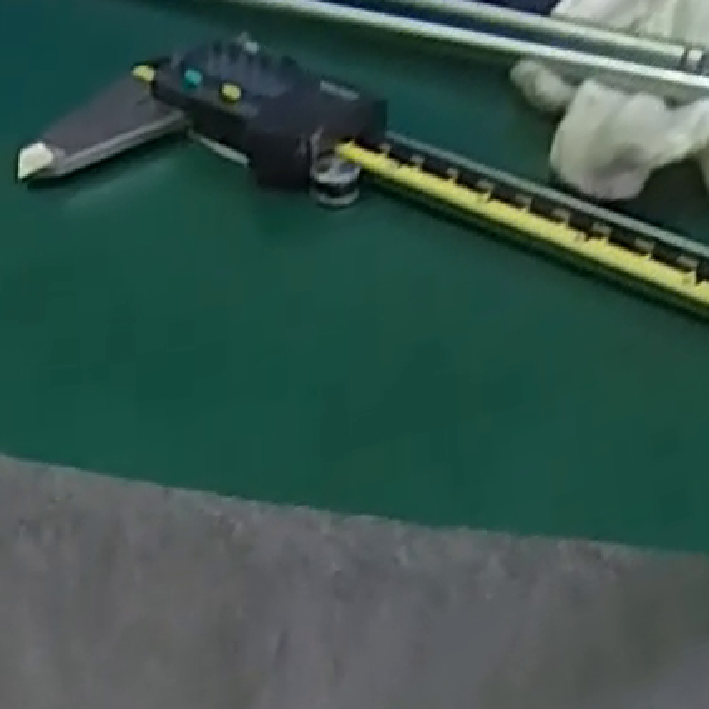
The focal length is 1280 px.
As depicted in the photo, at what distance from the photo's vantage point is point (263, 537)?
0.206 m

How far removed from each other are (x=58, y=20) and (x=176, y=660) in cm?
30.3

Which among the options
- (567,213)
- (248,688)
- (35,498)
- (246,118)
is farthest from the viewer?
(246,118)

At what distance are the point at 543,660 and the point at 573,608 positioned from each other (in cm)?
1.1

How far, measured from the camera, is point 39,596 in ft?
0.661

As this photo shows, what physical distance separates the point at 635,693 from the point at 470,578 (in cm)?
3.1

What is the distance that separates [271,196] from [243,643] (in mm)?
147

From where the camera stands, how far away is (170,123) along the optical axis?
12.97 inches

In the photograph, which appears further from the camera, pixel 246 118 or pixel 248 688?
pixel 246 118

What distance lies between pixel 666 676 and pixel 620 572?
0.020 metres

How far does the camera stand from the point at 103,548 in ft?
0.678

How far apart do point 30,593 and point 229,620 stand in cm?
3.4

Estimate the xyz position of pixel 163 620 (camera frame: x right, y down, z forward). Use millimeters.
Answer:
(-30, 42, 196)

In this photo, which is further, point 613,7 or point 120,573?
point 613,7

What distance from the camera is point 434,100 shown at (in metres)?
0.361

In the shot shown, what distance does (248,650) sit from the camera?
7.58 inches

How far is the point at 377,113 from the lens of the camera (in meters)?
0.319

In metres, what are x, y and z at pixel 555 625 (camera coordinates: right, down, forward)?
(0.031, 0.042, 0.197)

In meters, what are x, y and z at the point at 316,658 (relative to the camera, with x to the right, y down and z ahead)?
(-0.006, 0.047, 0.193)

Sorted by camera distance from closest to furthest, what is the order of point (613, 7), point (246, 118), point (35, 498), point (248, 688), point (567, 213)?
1. point (248, 688)
2. point (35, 498)
3. point (567, 213)
4. point (246, 118)
5. point (613, 7)

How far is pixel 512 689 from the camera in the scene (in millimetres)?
189

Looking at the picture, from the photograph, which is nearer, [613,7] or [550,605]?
[550,605]

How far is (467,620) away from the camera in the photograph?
200mm
